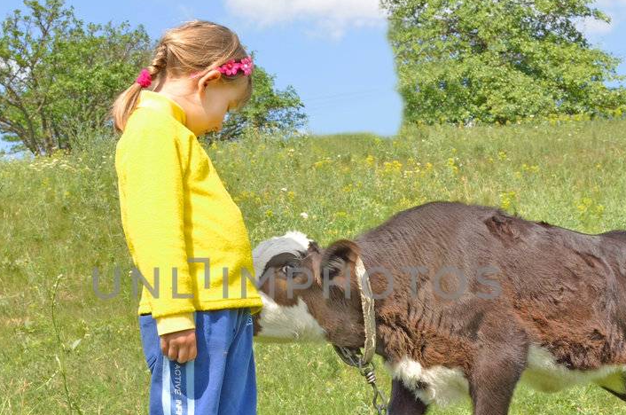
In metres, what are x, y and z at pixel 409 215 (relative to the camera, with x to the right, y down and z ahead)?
(0.43, 0.04, 4.45)

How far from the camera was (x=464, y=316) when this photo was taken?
4.13 meters

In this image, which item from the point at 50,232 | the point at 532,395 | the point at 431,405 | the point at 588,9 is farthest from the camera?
the point at 588,9

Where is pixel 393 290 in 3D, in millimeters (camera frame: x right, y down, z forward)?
(334, 348, 4173)

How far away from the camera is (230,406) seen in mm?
3529

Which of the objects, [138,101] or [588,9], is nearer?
[138,101]

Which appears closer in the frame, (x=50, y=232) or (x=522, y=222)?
(x=522, y=222)

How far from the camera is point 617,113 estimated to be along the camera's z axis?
1364 inches

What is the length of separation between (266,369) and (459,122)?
2529cm

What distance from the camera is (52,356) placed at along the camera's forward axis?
31.4 ft

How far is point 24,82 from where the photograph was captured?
46651 mm

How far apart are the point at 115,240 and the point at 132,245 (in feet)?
32.3

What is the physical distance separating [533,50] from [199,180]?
3355cm

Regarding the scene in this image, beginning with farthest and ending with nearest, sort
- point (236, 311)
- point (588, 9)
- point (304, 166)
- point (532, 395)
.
point (588, 9) > point (304, 166) > point (532, 395) > point (236, 311)

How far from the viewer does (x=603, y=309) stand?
14.5 ft

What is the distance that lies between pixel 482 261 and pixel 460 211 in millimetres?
296

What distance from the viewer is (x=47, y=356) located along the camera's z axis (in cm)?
965

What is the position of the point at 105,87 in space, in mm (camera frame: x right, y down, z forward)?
(-9374, -5381, 45385)

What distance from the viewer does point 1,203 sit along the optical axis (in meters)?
14.3

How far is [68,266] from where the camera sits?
12.4 meters

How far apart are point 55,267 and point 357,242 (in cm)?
879

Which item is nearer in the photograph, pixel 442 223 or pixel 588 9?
pixel 442 223

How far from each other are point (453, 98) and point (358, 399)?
29.1m
